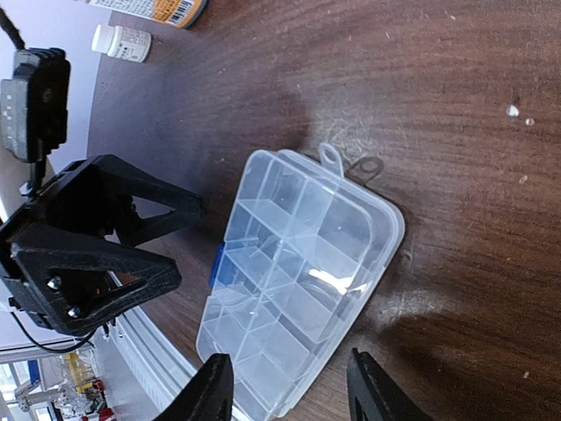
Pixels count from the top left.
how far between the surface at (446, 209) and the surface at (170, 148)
7.7 inches.
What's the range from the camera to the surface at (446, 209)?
3.4 inches.
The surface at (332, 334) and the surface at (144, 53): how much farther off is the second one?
5.7 inches.
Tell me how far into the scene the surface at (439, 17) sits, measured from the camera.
3.2 inches.
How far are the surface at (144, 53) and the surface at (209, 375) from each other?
11.9 inches.
